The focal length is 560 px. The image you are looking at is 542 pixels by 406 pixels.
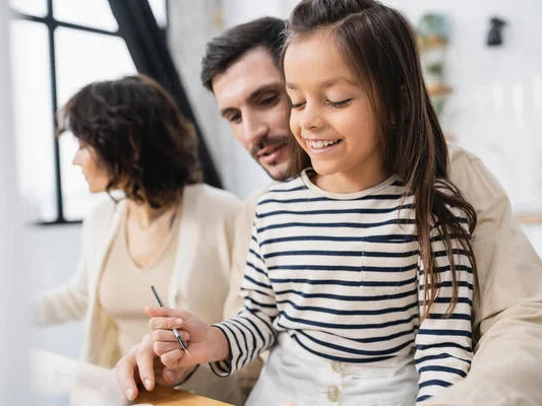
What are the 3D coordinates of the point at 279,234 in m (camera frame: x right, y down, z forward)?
(0.01, 0.06, 0.98)

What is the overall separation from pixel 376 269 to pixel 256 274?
0.79 feet

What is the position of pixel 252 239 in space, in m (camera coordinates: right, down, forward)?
(-0.03, 0.07, 1.06)

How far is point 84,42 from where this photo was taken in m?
2.74

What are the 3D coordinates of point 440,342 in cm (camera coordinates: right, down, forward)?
(24, 20, 78)

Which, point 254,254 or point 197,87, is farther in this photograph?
point 197,87

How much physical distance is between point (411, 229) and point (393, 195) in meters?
0.08

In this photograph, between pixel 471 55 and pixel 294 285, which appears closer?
pixel 294 285

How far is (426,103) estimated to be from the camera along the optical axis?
0.90 metres

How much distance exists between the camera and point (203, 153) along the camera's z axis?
10.2ft

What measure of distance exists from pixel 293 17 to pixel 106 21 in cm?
212

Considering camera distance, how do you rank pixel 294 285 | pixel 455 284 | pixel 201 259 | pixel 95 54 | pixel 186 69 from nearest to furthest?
pixel 455 284 < pixel 294 285 < pixel 201 259 < pixel 95 54 < pixel 186 69

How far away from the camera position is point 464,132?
11.4 feet

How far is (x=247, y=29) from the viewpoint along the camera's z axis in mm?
1381

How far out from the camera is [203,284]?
4.63 feet

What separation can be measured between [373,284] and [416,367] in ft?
0.45

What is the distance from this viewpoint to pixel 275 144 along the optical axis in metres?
1.33

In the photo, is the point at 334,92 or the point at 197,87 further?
the point at 197,87

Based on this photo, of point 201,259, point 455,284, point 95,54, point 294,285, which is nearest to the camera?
point 455,284

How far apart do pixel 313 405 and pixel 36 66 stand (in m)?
0.68

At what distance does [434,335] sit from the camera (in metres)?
0.79

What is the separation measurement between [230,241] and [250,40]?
516mm

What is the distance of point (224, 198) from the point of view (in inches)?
60.7
